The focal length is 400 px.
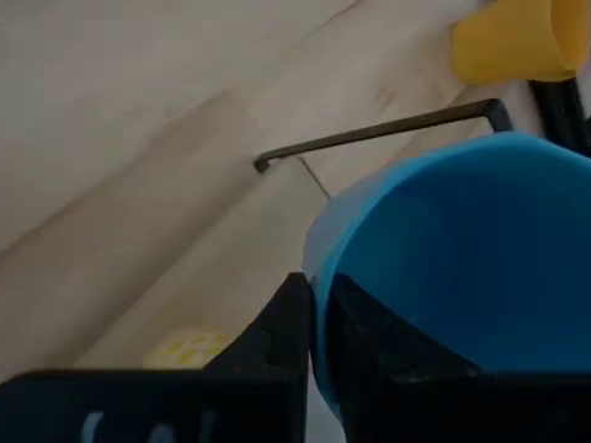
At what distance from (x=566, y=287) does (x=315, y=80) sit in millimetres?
253

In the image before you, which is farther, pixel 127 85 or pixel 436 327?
pixel 127 85

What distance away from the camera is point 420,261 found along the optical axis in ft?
0.510

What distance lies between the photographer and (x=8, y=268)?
0.712 ft

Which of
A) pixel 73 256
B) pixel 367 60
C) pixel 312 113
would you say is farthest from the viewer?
pixel 367 60

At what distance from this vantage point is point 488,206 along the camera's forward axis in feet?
0.456

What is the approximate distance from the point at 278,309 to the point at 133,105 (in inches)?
8.57

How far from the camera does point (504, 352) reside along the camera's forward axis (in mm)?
139

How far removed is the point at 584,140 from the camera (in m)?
0.579

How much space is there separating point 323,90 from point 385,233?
22.0 cm

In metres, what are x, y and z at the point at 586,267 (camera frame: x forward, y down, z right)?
(0.127, 0.015, 0.091)

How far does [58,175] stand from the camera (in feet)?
0.752

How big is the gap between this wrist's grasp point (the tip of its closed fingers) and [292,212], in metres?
0.163

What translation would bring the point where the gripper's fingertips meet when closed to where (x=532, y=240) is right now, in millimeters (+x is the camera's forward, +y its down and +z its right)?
(26, -14, 73)

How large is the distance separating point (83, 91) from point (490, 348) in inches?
9.83

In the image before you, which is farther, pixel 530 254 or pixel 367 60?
pixel 367 60

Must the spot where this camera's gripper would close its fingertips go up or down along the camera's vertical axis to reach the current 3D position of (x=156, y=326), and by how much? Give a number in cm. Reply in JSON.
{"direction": "down", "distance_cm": 4.0}

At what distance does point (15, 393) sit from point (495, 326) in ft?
0.489

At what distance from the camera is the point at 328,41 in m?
0.337

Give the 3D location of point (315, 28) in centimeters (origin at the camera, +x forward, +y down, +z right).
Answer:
(32.9, -15.9, 1.6)

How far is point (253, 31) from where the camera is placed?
0.297 m

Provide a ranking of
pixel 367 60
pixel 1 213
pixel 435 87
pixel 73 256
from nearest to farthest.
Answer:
pixel 1 213, pixel 73 256, pixel 367 60, pixel 435 87

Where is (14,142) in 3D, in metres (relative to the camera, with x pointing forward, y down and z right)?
(0.216, -0.044, -0.157)

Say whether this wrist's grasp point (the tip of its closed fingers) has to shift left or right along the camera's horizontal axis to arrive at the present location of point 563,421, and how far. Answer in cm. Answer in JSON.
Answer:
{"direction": "right", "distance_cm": 1.8}

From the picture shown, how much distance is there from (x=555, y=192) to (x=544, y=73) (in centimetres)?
34.4

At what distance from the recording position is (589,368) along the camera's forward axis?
12.1 centimetres

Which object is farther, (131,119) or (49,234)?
(131,119)
